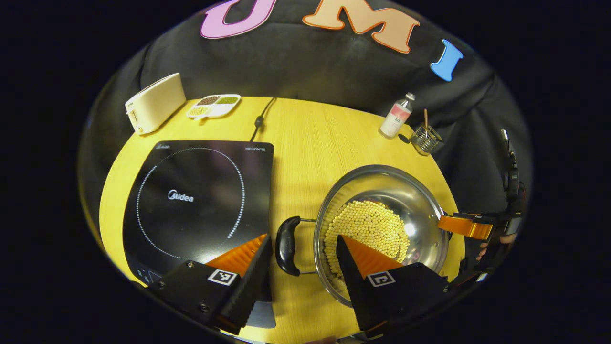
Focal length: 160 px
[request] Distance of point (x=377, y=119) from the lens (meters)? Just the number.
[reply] 0.508
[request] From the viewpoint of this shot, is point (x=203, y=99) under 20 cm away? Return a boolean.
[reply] false
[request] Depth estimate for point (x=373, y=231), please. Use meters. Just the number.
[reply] 0.218
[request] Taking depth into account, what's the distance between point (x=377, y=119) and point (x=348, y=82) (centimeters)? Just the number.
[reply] 20.0
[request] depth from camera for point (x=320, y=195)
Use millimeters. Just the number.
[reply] 270
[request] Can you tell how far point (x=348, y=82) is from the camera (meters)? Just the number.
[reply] 0.404
